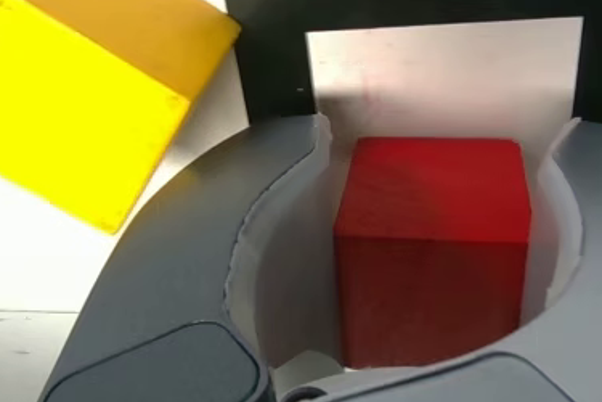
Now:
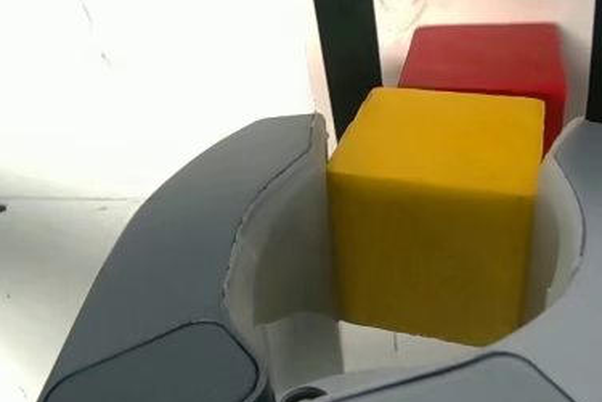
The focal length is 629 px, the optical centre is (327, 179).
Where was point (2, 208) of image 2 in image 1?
out of view
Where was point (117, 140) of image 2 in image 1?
[11, 249]
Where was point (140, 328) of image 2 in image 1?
on the gripper
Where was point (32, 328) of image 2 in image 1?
out of view
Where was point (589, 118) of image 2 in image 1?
hidden
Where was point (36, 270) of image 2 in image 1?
out of view
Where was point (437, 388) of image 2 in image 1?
on the gripper
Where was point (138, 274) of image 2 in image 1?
on the gripper
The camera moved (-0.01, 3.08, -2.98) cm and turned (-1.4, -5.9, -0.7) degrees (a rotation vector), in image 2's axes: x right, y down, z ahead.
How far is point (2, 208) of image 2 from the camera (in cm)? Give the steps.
Same point in image 1: out of view, so can't triangulate
Depth by eye ≈ 27.2 cm
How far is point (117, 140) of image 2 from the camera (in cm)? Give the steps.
Same point in image 1: (11, 249)
Lens distortion: small
Without the rotation = (11, 249) rotated by (1.4, 5.9, 0.7) degrees = (88, 227)
Shift in y = 227 - 140 = 87 px
Pixels from centre = 227 - 179 = 48 px
Depth = (focal length * move down - pixels from centre * move ahead) / shift = (629 * 3.08 - 48 * (-2.98)) / 87 = (1937.32 - (-143.04)) / 87 = 2080.36 / 87 = 23.9 cm
